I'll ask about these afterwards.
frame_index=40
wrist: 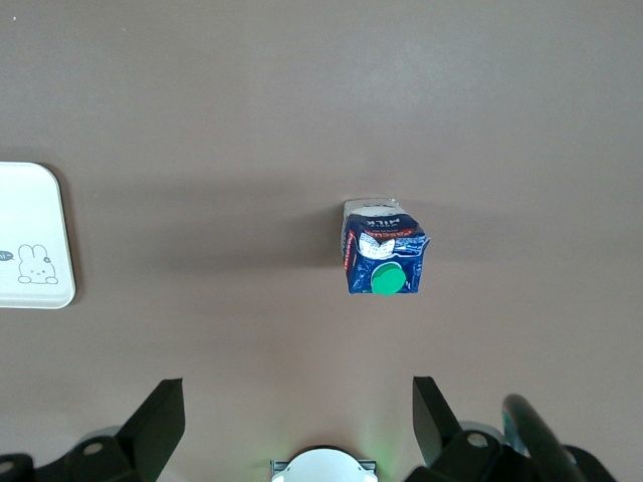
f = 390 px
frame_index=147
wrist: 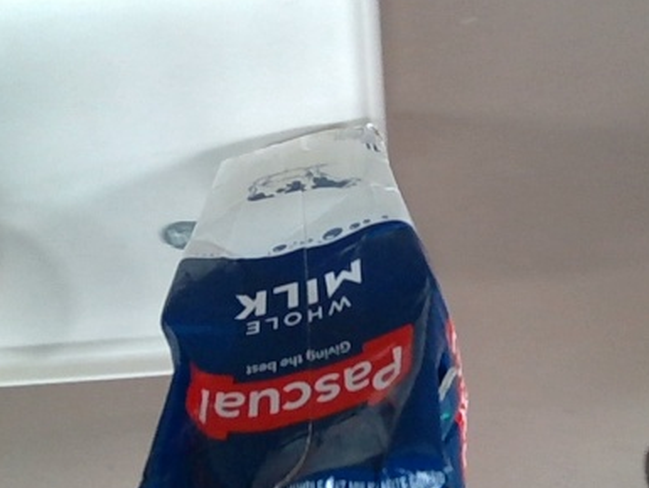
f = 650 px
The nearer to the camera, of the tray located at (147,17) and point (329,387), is point (329,387).
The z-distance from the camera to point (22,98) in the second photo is three hundred twelve millimetres.
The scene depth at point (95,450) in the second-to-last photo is one hundred two millimetres.
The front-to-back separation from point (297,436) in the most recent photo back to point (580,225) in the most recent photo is two hundred thirteen millimetres.
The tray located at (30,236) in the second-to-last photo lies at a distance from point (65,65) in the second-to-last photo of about two hundred forty-six millimetres.
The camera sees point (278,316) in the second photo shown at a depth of one hundred sixty-three millimetres.
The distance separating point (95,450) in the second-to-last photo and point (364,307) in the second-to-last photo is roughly five hundred sixteen millimetres.
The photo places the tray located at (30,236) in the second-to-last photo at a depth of five hundred sixty millimetres.
